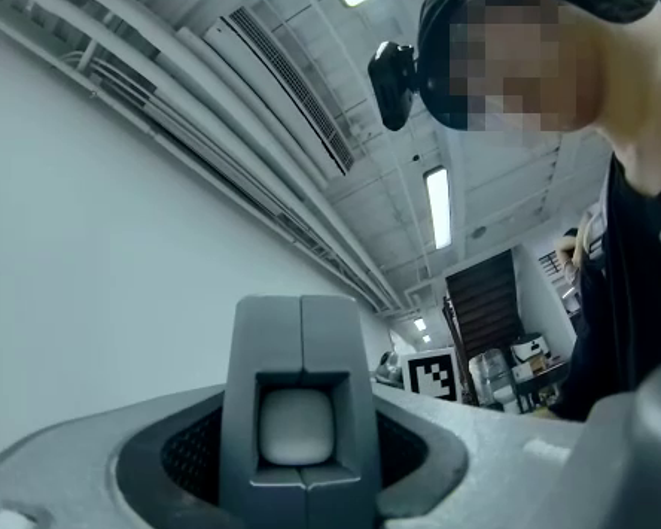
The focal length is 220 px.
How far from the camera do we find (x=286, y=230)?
75.90 inches

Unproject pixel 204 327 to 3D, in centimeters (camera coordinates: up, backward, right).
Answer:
(-28.8, -90.0, -56.8)

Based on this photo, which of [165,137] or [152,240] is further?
[165,137]

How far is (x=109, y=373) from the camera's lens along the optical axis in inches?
18.08

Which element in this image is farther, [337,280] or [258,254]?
[337,280]

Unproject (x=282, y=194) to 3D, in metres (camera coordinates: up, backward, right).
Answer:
(0.504, -1.541, -0.336)

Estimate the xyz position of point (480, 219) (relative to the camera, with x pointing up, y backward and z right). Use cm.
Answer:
(54.8, -256.6, 184.6)

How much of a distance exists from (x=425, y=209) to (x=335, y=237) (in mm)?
1114

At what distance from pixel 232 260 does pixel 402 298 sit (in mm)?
3403

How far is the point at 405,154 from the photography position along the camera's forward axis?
6.189 feet

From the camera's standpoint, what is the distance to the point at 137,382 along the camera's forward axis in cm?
53.2

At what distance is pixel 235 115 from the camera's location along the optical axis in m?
1.032

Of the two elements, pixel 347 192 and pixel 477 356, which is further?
pixel 477 356

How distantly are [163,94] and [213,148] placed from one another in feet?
1.459

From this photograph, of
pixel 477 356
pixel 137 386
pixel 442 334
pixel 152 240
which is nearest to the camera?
pixel 137 386

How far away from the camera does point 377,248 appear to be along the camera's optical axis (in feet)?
9.771

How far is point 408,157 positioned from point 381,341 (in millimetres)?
2832

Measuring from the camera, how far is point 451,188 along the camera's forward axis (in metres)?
2.113

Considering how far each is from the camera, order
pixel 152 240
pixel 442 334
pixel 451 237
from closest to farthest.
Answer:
1. pixel 152 240
2. pixel 451 237
3. pixel 442 334

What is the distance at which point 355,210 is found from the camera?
235.5 cm

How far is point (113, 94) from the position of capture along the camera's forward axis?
28.75 inches

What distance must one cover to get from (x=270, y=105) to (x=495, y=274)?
4211 millimetres

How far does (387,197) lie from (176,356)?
223.1 cm
